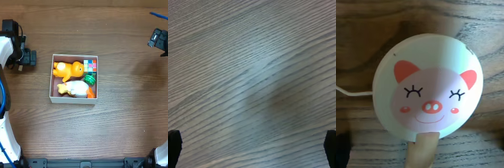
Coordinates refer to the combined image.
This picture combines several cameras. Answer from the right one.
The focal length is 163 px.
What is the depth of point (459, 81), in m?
0.069
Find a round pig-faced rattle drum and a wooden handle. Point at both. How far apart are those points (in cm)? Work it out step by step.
Round pig-faced rattle drum: at (429, 86), depth ≈ 6.8 cm
Wooden handle: at (420, 156), depth ≈ 8.0 cm
Gap across the image ≈ 3.5 cm
Depth gap = 8.0 - 6.8 = 1.2 cm
Straight-line distance = √(gap across the image² + depth gap²) = √(3.5² + 1.2²) = 3.7 cm
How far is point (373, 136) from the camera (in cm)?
9.8
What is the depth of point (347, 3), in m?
0.077
